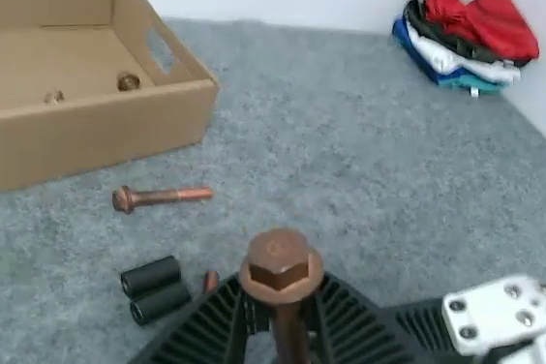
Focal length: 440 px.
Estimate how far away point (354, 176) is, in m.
0.447
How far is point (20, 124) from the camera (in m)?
0.265
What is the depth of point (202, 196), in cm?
35.1
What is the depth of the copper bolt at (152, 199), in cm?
32.9
